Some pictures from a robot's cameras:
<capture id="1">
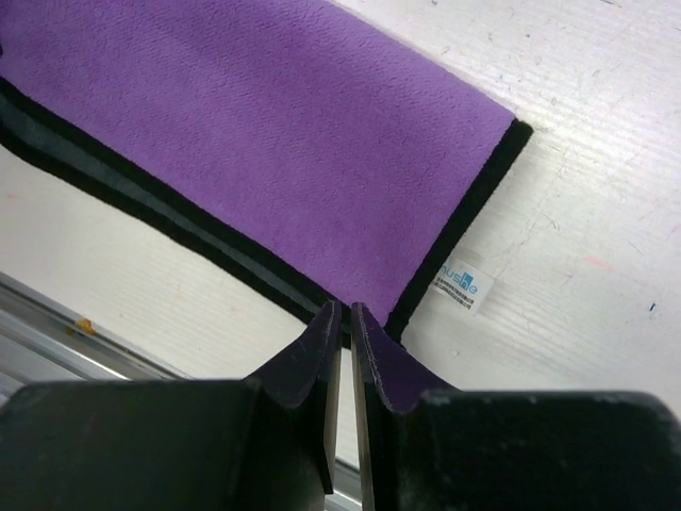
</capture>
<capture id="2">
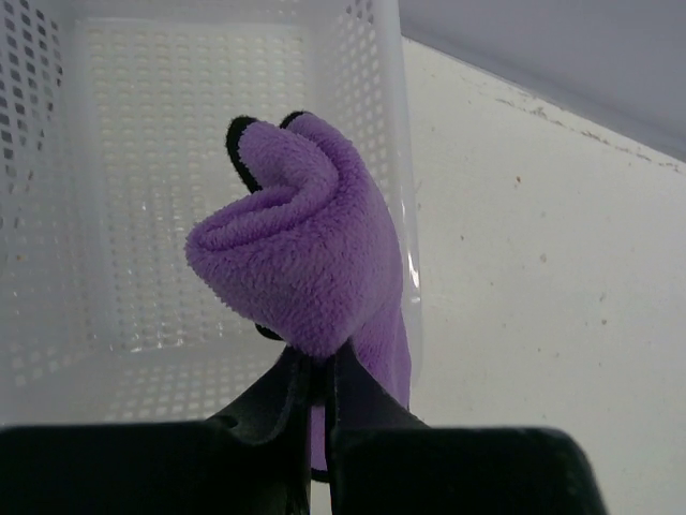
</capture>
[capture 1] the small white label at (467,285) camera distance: 21.7 centimetres
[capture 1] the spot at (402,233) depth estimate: 21.2 centimetres
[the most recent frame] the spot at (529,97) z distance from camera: 42.9 centimetres
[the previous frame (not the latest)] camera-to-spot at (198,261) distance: 24.8 centimetres
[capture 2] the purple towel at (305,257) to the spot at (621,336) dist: 49.7 centimetres
